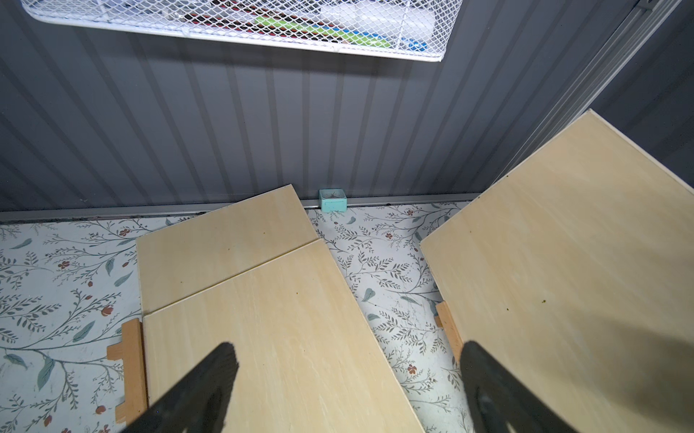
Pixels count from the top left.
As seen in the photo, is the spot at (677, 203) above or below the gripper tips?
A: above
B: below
A
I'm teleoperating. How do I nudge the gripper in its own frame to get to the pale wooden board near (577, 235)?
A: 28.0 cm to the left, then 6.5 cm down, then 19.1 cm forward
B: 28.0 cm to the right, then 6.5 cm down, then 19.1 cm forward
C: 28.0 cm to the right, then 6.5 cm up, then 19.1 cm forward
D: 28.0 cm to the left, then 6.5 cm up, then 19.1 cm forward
B
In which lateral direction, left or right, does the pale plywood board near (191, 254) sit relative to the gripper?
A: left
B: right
A
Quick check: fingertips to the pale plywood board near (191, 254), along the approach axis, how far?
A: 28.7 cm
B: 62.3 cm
A
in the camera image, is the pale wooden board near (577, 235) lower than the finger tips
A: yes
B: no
B
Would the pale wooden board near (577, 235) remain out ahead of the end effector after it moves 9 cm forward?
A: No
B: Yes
B
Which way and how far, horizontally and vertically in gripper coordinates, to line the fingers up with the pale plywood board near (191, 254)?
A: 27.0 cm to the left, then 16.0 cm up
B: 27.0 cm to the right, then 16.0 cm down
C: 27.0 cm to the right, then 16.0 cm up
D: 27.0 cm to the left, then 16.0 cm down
D
